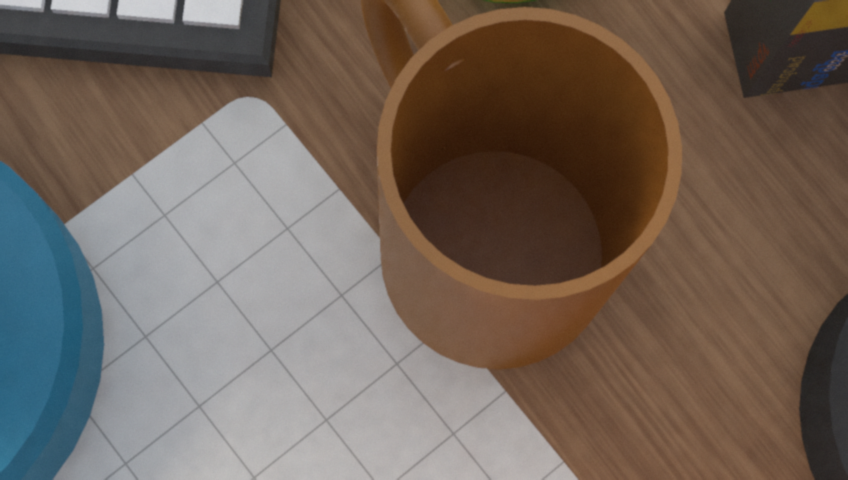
Operator: what depth is the spot at (x=485, y=211) at
Tell me briefly.
Robot: Looks like 39.1 centimeters.
Operator: If you stretched a string from the mug at (x=514, y=175) straight to the spot at (x=565, y=345), how long would it be? Tell me briefly.
Robot: It comes to 5.2 centimeters.
Operator: Please determine how far apart the spot at (x=60, y=242) and the spot at (x=215, y=4) are. Tell me briefly.
Robot: About 8.4 centimeters apart.
Operator: camera to the mug at (x=514, y=175) distance pls
Tell me briefly.
Robot: It's about 39.4 centimeters away.
Operator: distance from camera to the spot at (x=215, y=4)? Tell me briefly.
Robot: Around 39.1 centimeters.
Operator: Depth of the spot at (x=565, y=345) from the viewer? Tell me briefly.
Robot: About 38.2 centimeters.
Operator: Report the depth value at the spot at (x=60, y=242). Tell me briefly.
Robot: 35.8 centimeters.
Operator: Tell me how far into the scene the spot at (x=454, y=360) sits, measured from the camera. Tell me briefly.
Robot: Roughly 38.4 centimeters from the viewpoint.
